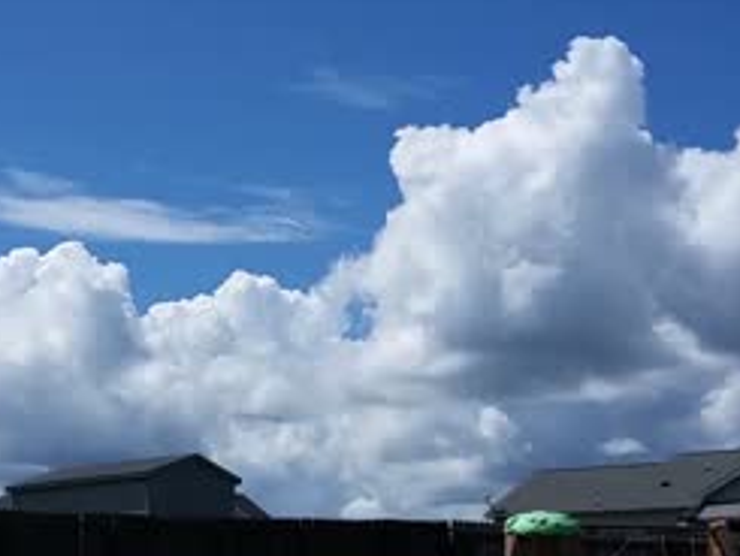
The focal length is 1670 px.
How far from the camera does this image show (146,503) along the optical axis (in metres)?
61.8

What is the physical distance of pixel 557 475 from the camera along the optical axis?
6396cm

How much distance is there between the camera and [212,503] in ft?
211

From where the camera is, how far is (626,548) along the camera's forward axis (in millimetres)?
33026

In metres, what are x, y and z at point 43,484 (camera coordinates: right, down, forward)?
(-13.30, 8.45, 67.28)

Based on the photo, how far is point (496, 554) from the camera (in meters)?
35.5

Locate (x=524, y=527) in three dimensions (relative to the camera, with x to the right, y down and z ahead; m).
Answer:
(2.15, 3.49, 23.52)

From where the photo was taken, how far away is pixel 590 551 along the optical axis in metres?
34.2

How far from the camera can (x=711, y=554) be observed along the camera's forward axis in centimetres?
2554

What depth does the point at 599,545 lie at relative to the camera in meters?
34.2

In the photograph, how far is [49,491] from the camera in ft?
221

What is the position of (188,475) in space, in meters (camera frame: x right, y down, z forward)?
(-6.95, 7.58, 63.52)
